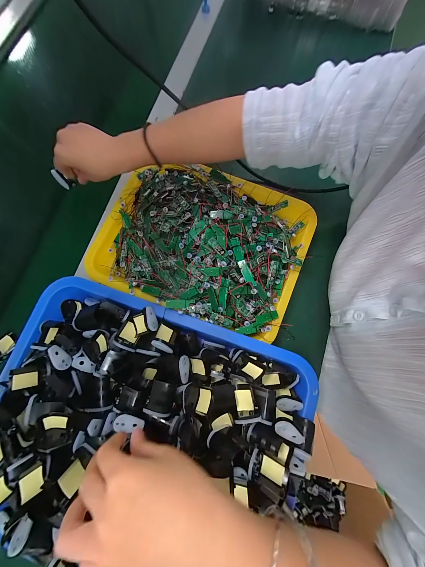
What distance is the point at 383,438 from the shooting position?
229 mm

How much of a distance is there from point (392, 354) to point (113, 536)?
27.1 centimetres

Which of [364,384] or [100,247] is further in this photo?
[100,247]

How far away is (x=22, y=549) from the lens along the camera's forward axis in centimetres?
20.8

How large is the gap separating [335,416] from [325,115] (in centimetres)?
37.8

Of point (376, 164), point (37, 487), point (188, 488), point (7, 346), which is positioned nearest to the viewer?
point (188, 488)

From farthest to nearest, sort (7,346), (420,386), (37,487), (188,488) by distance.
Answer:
(7,346), (37,487), (420,386), (188,488)

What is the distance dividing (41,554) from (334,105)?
0.558m

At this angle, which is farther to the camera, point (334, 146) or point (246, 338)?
point (246, 338)

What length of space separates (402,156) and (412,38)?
61.9cm

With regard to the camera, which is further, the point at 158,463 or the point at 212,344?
the point at 212,344

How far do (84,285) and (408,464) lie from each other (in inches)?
17.50

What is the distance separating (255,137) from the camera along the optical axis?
0.250 meters

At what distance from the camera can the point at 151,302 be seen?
312 mm

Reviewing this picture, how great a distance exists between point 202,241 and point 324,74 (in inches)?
8.49

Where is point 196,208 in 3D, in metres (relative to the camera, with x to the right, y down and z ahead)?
(-0.026, -0.121, 0.324)

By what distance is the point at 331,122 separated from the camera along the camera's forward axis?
7.97 inches

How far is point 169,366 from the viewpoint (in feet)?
0.936

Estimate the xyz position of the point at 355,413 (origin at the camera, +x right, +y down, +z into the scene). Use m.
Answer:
(0.195, 0.177, 0.275)

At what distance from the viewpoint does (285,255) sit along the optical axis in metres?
0.305

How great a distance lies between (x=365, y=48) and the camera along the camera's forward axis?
1.554 ft

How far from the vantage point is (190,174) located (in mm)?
359

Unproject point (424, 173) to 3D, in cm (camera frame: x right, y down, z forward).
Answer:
(18.6, -9.6, 17.8)
